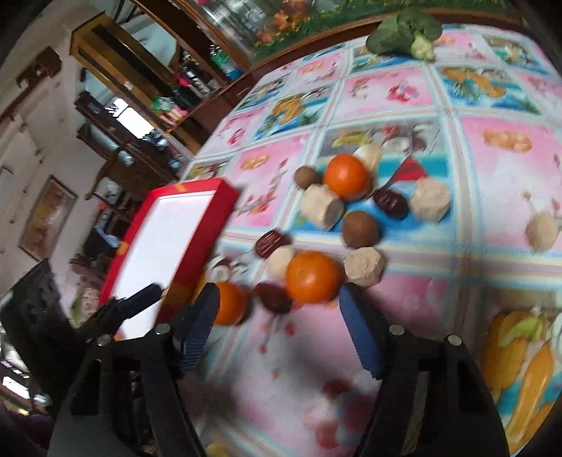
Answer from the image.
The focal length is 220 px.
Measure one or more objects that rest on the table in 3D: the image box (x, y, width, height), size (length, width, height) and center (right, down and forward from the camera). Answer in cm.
- beige cylindrical snack: [409, 178, 42, 45]; [2.6, 2.2, 1.8]; [9.1, -1.6, 10.9] cm
- brown round nut: [341, 211, 39, 38]; [2.1, 2.0, 1.9]; [5.0, 0.3, 12.6] cm

